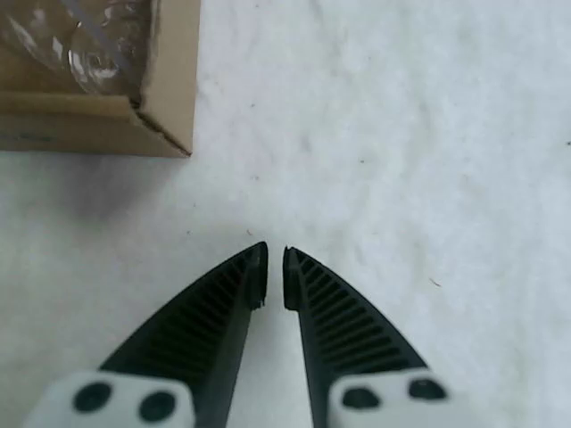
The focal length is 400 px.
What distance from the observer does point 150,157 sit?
188 millimetres

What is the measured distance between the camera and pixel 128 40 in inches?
6.38

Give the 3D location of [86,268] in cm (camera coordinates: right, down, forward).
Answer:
(-9.3, 2.4, 18.0)

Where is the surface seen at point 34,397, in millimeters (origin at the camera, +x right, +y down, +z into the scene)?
(-111, 78, 171)

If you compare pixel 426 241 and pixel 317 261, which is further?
pixel 426 241

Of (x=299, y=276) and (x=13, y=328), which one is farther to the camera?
(x=13, y=328)

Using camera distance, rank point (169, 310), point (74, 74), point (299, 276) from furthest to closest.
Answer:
point (74, 74) > point (299, 276) > point (169, 310)

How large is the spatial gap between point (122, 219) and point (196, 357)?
0.112m

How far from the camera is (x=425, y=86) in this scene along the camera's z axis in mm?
202

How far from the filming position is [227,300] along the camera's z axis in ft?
0.372

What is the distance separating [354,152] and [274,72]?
5.5cm

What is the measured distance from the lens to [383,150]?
19.6 centimetres

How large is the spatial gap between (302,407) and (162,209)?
0.359 feet

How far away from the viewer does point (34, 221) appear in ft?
0.593

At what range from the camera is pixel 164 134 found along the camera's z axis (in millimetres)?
145

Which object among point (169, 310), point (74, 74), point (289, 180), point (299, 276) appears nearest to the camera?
point (169, 310)

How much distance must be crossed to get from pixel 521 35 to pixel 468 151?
69 mm

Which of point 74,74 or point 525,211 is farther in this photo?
point 525,211

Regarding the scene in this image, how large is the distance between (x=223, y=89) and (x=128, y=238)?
0.272ft

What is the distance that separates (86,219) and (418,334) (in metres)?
0.162

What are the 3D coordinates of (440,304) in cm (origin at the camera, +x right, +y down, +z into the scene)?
(6.9, 4.3, 19.1)

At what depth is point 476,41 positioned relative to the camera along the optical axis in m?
0.206

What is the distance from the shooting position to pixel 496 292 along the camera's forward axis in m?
0.194
